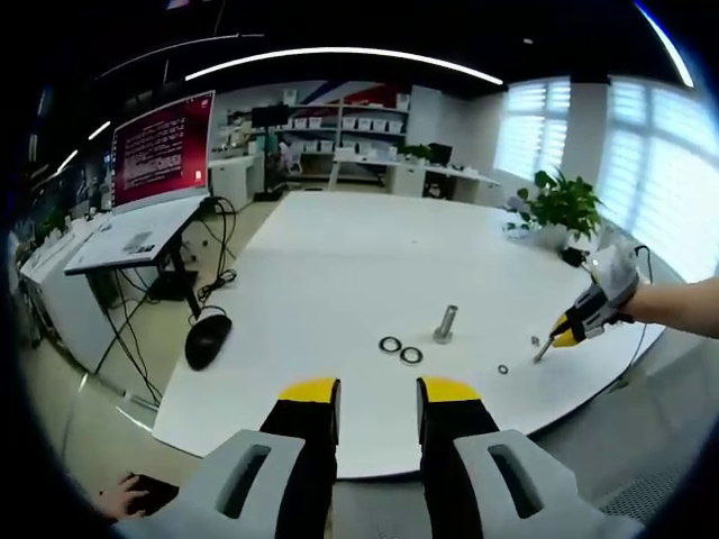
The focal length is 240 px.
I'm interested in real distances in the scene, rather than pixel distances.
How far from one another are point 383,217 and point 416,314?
0.54m

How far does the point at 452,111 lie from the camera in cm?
418.6

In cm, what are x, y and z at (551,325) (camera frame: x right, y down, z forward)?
(40.4, 11.8, 42.4)

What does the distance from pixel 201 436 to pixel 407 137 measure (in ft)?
17.71

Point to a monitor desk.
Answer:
(146, 225)

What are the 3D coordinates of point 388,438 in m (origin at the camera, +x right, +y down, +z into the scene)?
(0.017, 0.198, 0.235)

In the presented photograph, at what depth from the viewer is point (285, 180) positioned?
406.9 centimetres

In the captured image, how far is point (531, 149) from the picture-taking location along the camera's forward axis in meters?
2.54

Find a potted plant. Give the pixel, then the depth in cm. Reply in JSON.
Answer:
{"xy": [562, 202], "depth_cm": 69.2}

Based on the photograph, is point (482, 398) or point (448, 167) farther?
point (448, 167)

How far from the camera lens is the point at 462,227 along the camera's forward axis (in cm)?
89.9

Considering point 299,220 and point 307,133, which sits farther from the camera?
point 307,133

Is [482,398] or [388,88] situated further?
[388,88]

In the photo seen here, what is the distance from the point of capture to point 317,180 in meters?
4.55

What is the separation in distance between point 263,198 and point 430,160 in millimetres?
2758

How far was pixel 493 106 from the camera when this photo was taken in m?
3.27

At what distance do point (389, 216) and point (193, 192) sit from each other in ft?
2.27

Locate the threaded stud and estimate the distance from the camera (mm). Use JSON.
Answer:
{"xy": [446, 323], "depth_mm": 368}

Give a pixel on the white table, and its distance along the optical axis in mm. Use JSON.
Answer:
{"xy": [337, 258], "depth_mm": 587}

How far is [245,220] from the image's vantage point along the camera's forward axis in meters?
2.84

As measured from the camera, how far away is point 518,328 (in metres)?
0.41

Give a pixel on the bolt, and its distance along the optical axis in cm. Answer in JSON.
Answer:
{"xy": [544, 349], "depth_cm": 32.9}
